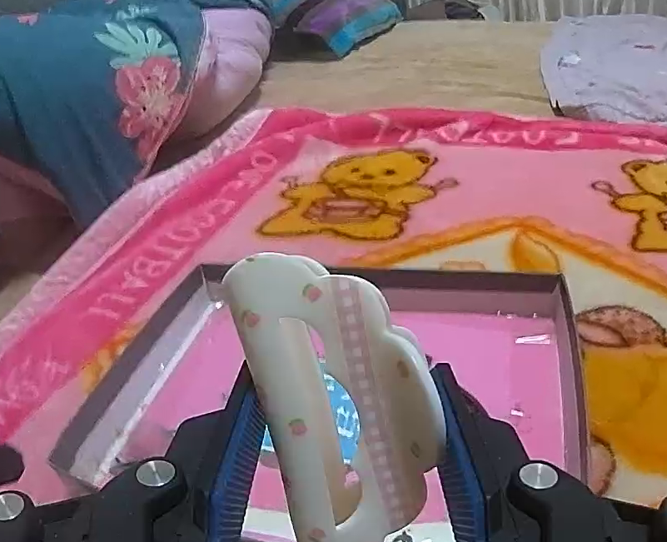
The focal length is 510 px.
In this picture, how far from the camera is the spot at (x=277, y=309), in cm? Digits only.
10.7

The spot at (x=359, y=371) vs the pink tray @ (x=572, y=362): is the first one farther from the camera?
Nope

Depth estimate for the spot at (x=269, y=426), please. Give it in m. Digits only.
0.100

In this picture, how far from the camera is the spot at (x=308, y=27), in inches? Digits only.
48.1

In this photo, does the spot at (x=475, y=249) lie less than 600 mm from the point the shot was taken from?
Yep

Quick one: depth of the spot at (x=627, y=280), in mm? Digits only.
377

